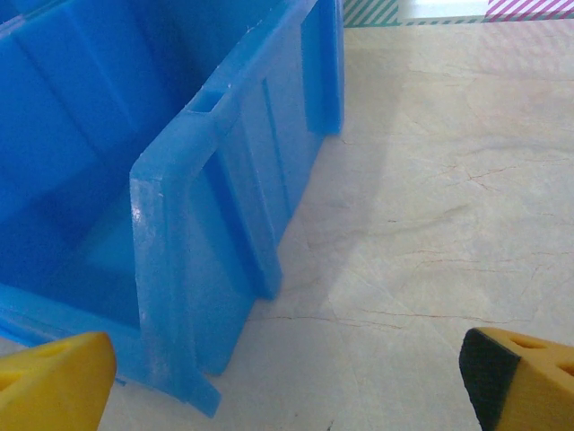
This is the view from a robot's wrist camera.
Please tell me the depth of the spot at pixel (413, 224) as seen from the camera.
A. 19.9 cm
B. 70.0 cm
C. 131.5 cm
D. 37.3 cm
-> A
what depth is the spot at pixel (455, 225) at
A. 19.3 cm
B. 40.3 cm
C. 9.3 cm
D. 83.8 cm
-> A
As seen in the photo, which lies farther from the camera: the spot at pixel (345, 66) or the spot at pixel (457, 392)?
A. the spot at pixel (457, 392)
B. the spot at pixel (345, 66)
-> B
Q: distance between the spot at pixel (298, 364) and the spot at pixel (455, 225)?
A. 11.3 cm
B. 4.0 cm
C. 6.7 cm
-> A
